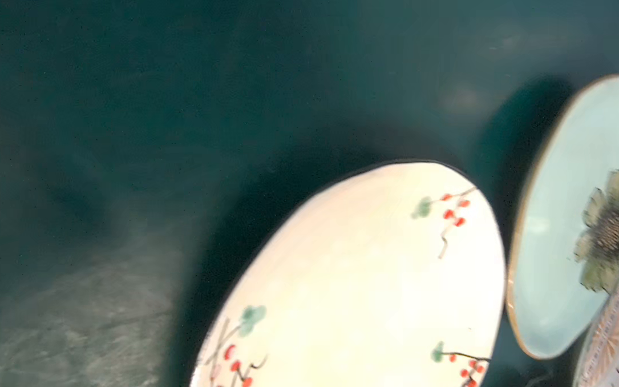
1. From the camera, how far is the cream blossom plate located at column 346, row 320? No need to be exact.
19 centimetres
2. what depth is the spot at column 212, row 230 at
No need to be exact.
15 centimetres
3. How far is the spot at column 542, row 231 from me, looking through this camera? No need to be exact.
27 centimetres
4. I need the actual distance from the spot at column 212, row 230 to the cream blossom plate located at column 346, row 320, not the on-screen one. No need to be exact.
8 centimetres
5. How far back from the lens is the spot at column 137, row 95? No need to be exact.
13 centimetres
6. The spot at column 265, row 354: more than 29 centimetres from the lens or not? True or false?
false
